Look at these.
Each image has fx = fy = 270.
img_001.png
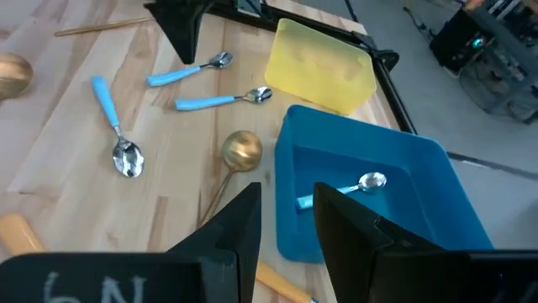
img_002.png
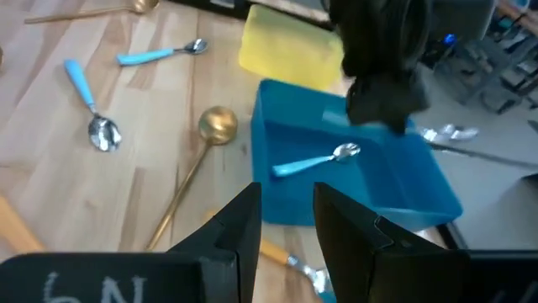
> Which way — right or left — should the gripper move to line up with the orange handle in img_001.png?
left
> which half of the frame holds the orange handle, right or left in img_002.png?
left
